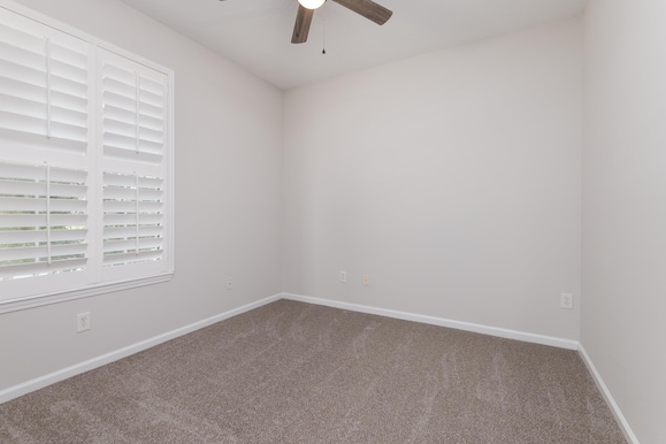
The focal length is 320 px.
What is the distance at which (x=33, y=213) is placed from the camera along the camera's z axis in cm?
185

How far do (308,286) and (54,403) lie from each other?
7.97 feet

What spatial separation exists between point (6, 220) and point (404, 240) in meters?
2.96

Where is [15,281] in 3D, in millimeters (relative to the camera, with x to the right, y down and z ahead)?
(-1827, 340, 1799)

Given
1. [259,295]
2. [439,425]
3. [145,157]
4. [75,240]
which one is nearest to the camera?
[439,425]

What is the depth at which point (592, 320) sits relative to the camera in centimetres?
219

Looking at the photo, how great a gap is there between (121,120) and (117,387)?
5.96 feet

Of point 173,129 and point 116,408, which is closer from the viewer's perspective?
point 116,408

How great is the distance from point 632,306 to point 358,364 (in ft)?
5.17

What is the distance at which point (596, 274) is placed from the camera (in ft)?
6.96

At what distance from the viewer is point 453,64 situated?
295cm

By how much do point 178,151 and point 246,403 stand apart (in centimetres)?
205

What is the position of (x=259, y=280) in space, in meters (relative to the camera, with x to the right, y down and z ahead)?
(-0.85, 0.67, 3.65)

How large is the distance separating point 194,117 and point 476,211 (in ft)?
8.80

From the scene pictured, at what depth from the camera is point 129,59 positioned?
7.66 ft

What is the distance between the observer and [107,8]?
220 cm

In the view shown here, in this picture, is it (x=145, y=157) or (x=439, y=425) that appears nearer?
(x=439, y=425)

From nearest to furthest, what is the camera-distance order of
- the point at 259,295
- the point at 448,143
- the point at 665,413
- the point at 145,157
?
the point at 665,413 → the point at 145,157 → the point at 448,143 → the point at 259,295

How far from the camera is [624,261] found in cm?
166

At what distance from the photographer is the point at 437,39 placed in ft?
9.26

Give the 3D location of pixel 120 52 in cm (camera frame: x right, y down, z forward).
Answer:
(-155, -124, 227)

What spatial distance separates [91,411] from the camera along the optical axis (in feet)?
5.59

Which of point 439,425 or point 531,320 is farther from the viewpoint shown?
point 531,320
